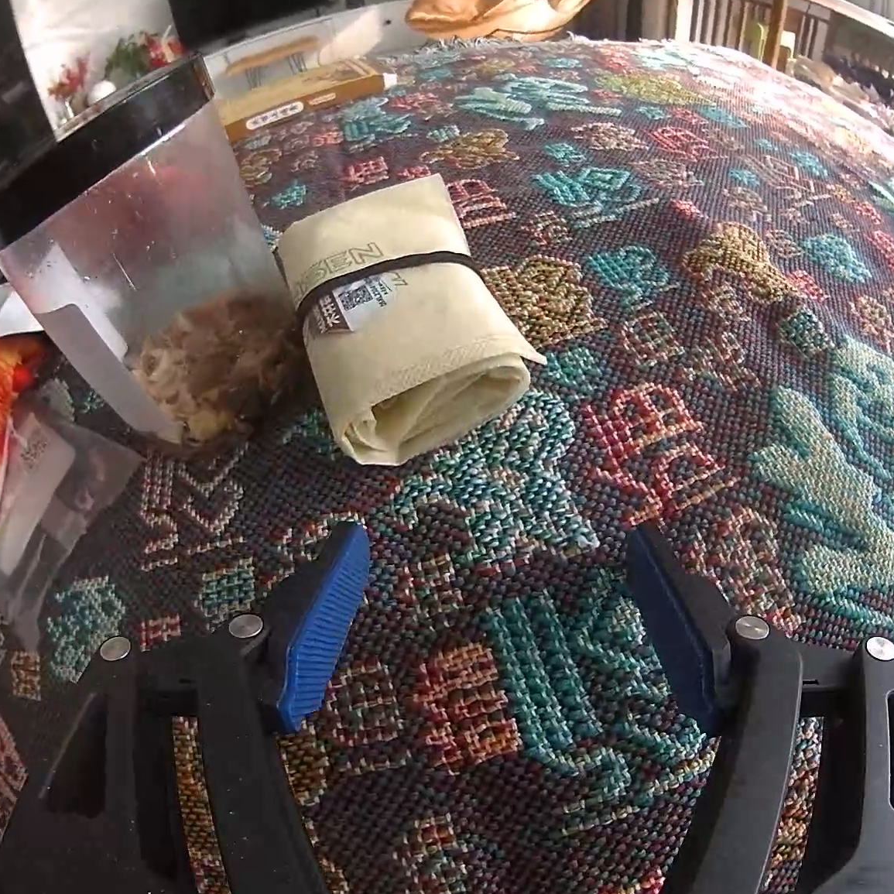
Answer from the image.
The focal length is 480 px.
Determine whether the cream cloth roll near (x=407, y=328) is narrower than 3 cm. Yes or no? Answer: no
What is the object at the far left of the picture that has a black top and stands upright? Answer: A clear container with a black lid
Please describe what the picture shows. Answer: A gripper with blue pads is positioned over a colourful patterned woven fabric, on which a rolled cream bundle held by a dark band lies beside a clear, black-lidded jar, with a box behind them.
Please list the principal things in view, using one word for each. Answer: Jar, roll, fabric, gripper, box, bag, flowers
